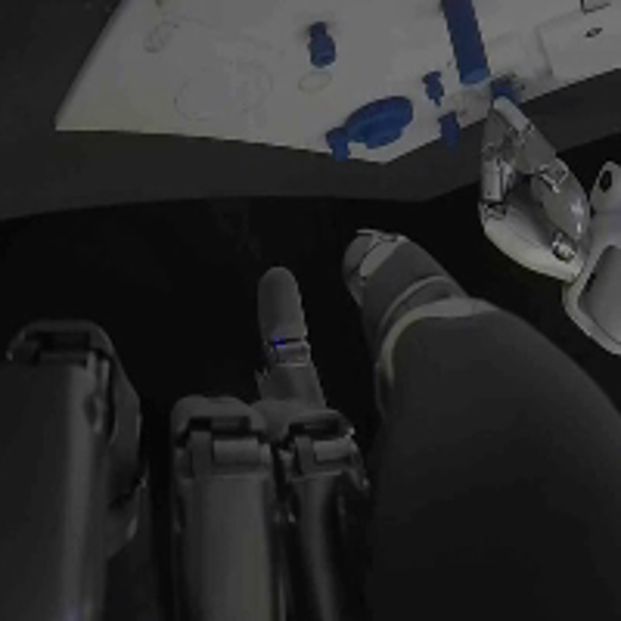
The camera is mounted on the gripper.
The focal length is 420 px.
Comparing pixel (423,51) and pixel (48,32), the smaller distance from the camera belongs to pixel (48,32).
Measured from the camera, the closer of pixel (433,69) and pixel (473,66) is pixel (473,66).
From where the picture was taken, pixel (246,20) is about 17.7 cm away.
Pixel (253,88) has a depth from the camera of 26.9 cm.
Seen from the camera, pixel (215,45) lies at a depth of 21.1 cm.
